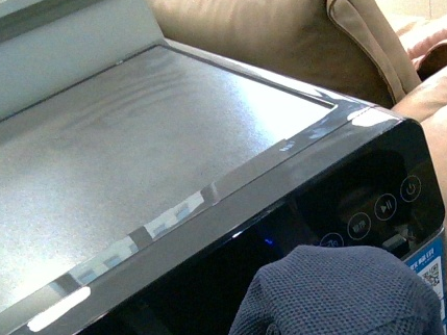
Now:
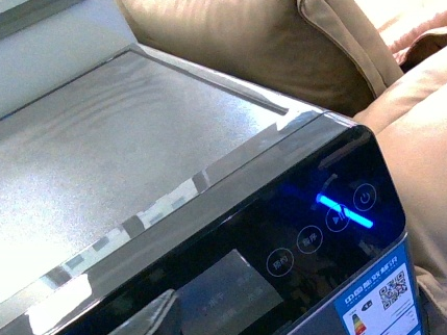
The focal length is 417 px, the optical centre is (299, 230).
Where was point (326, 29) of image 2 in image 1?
[353, 33]
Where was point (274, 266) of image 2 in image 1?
hidden
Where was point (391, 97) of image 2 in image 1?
[414, 101]
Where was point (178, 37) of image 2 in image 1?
[201, 36]
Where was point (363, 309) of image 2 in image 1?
hidden
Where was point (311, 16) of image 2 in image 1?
[338, 19]
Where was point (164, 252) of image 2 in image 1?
[227, 230]
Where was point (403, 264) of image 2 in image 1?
[438, 257]
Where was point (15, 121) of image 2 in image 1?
[43, 109]
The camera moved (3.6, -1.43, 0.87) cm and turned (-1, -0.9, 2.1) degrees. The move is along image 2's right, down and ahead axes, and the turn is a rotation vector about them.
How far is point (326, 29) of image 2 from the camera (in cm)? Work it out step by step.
Match in image 1: (353, 33)
Lens distortion: small
Corrected for the turn = (353, 33) rotated by (1, 0.9, -2.1) degrees = (353, 22)
Shift in x = 353 - 326 = 27 px
Pixels from centre = 353 - 299 = 54 px
Depth = (focal length * move right - pixels from centre * move ahead) / shift = (417 * 3.6 - 54 * 0.87) / 27 = (1501.2 - 46.98) / 27 = 1454.22 / 27 = 53.9 cm
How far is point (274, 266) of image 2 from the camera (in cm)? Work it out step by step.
Match in image 1: hidden, so can't triangulate
Estimated depth ≈ 25.5 cm
